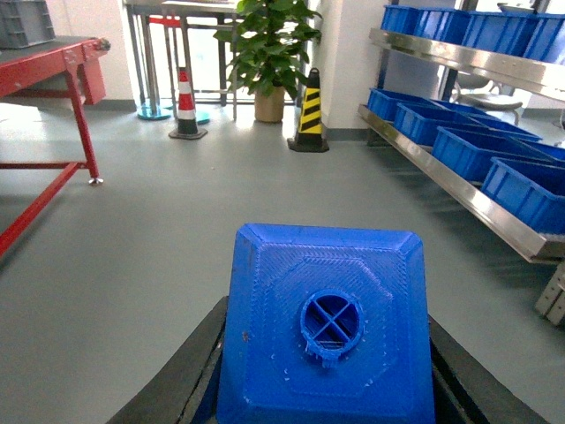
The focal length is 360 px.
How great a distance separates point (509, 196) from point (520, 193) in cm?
5.5

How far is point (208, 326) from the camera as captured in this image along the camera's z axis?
0.073 meters

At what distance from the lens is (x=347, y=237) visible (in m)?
0.076

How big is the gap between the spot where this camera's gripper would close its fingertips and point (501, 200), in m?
1.764

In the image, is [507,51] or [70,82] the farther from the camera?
[70,82]

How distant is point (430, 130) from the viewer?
2.224m

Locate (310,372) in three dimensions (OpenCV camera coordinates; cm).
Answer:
(0.4, 3.0, 7.0)

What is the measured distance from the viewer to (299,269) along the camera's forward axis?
7.2 cm

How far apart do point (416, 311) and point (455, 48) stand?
2.185m

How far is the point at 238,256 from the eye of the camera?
7.8cm

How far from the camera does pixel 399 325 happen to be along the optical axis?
0.209 ft

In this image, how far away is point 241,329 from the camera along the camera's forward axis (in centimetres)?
6.4

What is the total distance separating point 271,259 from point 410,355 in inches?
1.26

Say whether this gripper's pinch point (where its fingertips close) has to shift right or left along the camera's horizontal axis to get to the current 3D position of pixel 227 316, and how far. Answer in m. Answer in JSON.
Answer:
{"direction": "left", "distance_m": 0.021}

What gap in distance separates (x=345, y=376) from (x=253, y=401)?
18 mm

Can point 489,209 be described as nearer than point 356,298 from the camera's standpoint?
No

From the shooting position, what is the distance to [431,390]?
0.220ft

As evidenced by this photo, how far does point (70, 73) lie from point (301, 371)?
244.0 centimetres

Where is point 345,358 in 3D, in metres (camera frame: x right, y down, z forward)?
(0.011, 0.026, 0.068)

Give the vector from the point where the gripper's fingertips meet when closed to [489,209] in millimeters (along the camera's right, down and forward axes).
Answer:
(909, -75, 1525)

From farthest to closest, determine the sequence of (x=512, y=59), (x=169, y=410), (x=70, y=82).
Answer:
(x=70, y=82)
(x=512, y=59)
(x=169, y=410)

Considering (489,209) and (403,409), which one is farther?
(489,209)

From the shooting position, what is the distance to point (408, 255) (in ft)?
0.248

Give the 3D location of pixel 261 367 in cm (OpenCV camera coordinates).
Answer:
(-0.5, 2.8, 6.8)

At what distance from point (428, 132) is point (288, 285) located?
2.399m

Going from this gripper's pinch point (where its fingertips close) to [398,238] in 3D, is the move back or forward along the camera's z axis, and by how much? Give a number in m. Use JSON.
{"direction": "back", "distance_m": 0.022}

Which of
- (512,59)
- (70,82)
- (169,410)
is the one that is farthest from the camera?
(70,82)
